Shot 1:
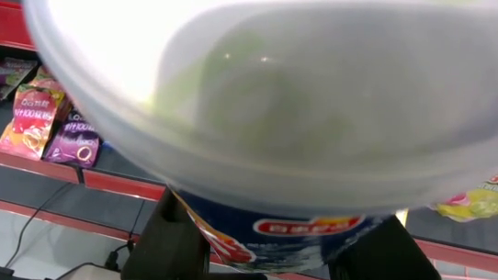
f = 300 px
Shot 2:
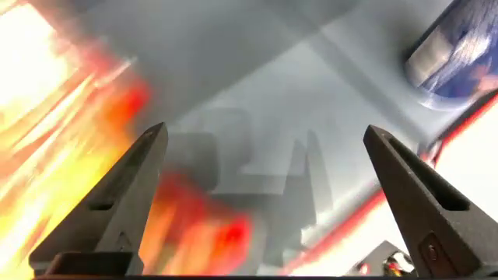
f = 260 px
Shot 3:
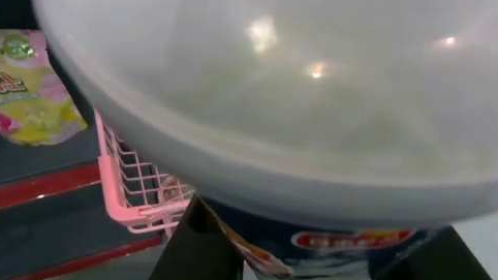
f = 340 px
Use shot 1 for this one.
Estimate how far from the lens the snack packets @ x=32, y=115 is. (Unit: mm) 661 millimeters.
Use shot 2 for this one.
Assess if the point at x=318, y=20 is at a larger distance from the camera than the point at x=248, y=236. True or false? True.
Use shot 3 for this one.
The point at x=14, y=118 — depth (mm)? 553 millimeters.
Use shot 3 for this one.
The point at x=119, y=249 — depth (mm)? 941 millimeters.
